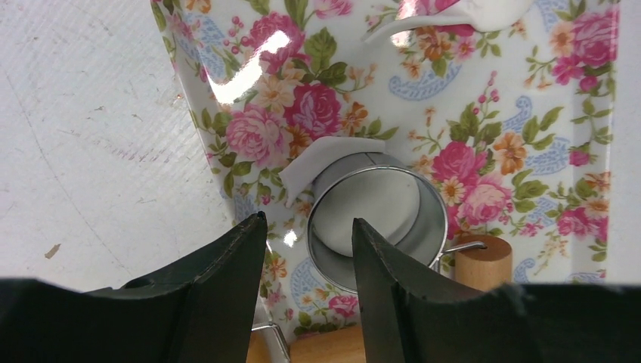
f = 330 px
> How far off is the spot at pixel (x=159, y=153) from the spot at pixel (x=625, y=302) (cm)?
about 19 cm
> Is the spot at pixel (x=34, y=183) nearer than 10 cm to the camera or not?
nope
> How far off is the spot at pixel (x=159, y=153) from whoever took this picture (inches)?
about 7 in
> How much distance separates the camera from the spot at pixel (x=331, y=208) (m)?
about 0.18 m
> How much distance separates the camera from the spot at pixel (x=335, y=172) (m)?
about 0.17 m
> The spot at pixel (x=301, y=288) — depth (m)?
about 0.21 m
